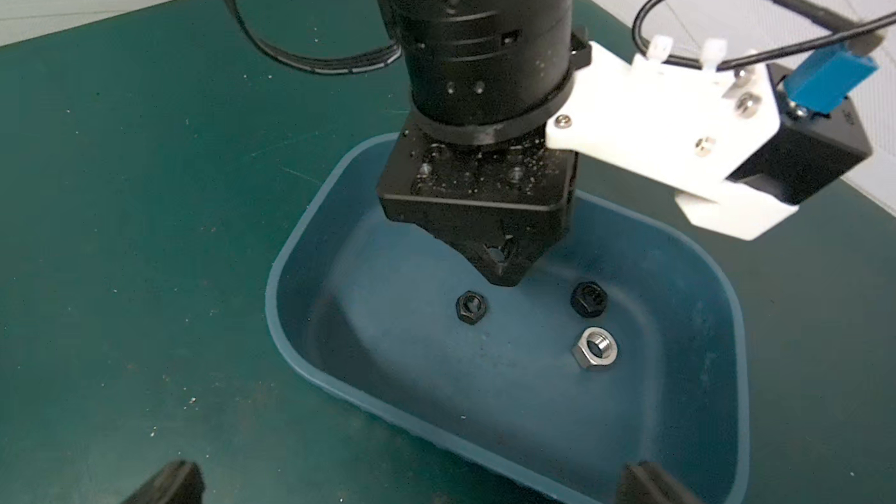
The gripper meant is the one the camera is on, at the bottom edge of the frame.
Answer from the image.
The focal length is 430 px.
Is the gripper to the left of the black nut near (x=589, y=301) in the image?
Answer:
yes
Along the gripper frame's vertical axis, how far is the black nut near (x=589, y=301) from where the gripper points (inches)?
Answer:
3.3 in down
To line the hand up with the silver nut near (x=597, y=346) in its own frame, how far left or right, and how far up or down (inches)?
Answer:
5.1 in right, 3.9 in down
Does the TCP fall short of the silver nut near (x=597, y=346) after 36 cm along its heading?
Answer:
no
